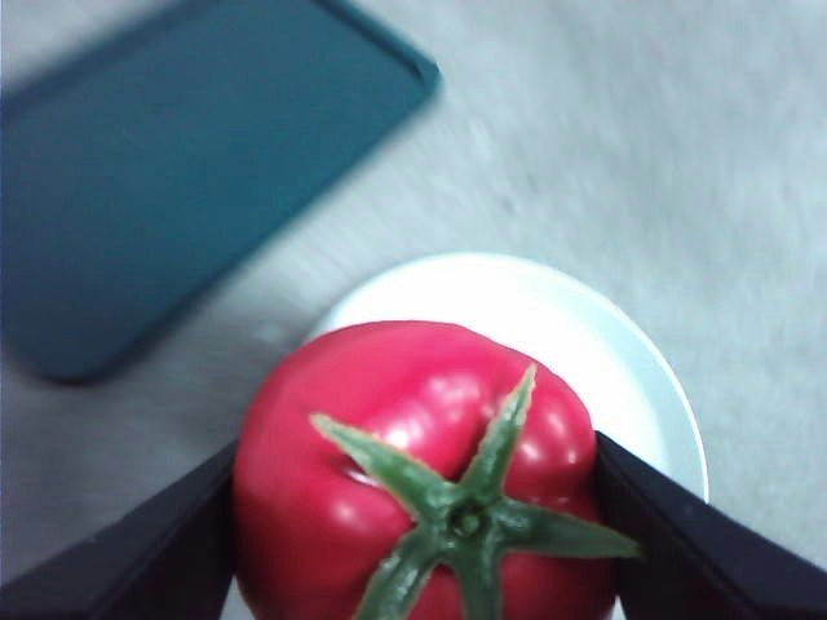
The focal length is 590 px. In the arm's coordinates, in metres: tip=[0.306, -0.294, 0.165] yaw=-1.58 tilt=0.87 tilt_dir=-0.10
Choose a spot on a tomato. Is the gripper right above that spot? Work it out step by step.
Tomato: at (423, 386)
Spot straight below the gripper: (427, 451)
Gap right in the image: about -0.005 m
Gap up in the image: about 0.002 m
Image right, in the arm's axes = (cos(yaw), sin(yaw)) = (cos(-1.58), sin(-1.58)) = (-0.009, -1.000)
Image up, in the arm's axes = (-sin(yaw), cos(yaw)) = (1.000, -0.009)
Move = gap right * image right + gap up * image up = -0.005 * (-0.009, -1.000) + 0.002 * (1.000, -0.009) = (0.002, 0.005) m
New position = tip + move = (0.306, -0.294) + (0.002, 0.005) = (0.308, -0.289) m
Length of the move = sqrt(0.002^2 + 0.005^2) = 0.005 m
Lined up (within 0.02 m)? 0.005 < 0.02, so yes
